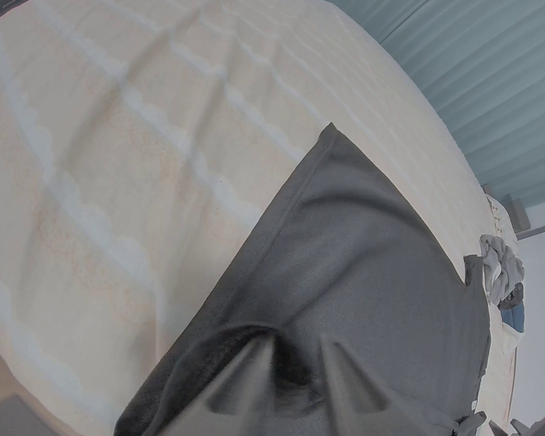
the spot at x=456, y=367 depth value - 18.7 cm
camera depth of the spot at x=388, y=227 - 19.2 cm
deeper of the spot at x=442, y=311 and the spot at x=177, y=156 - the spot at x=442, y=311
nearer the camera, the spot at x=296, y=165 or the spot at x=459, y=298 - the spot at x=296, y=165
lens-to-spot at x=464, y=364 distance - 20.1 cm
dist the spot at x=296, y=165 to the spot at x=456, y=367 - 38.0 cm
